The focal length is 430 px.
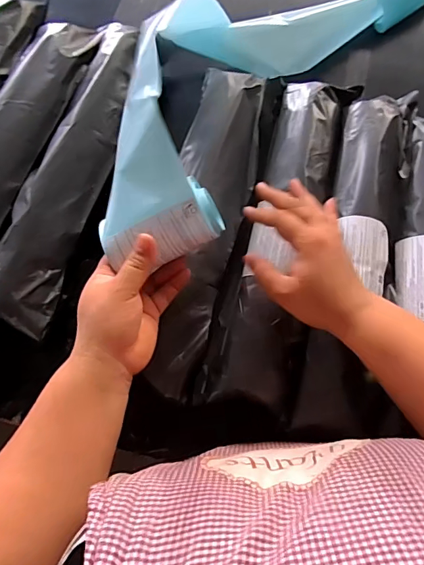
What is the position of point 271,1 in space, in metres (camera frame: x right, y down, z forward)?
(0.096, -0.453, 0.673)

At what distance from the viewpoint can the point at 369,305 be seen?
1.213 feet

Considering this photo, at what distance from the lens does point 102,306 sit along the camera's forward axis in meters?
0.364

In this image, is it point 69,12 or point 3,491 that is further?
point 69,12

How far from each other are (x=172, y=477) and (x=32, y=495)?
11.2 centimetres

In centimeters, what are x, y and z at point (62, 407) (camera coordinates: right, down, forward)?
(-11.7, 9.8, 34.7)

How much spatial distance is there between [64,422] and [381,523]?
233 mm

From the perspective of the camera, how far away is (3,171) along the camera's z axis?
1.748 ft

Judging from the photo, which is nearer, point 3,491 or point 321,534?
point 321,534

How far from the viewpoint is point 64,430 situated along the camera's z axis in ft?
1.110

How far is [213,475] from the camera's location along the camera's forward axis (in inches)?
11.70

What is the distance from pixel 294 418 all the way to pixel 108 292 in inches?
9.02

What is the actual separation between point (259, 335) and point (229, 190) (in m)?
0.186

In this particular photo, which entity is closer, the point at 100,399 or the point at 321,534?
the point at 321,534

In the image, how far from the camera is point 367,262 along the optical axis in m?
0.463

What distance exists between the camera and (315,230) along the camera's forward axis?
393mm

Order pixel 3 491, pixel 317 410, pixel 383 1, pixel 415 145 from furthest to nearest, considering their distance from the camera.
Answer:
pixel 383 1 → pixel 415 145 → pixel 317 410 → pixel 3 491

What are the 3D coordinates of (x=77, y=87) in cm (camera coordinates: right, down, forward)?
(-18.0, -26.2, 57.5)

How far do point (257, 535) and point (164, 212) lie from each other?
0.856 feet

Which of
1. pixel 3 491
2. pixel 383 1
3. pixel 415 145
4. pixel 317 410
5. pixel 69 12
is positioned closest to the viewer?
pixel 3 491

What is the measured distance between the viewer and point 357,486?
0.852 feet

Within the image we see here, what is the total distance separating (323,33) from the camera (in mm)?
614

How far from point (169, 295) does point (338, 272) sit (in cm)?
16.8
